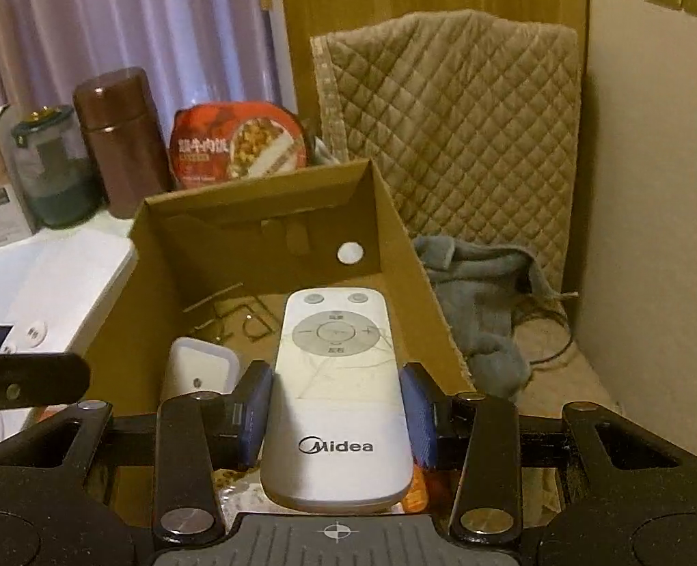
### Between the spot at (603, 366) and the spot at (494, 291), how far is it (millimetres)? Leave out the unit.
320

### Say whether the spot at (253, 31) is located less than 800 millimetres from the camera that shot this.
no

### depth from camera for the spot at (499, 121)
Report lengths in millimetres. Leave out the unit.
718

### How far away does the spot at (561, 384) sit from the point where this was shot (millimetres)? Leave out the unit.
765

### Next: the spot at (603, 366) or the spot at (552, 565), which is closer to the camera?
spot at (552, 565)

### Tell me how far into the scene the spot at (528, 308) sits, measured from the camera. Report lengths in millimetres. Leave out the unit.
868

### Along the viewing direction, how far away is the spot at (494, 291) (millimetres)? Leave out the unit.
809

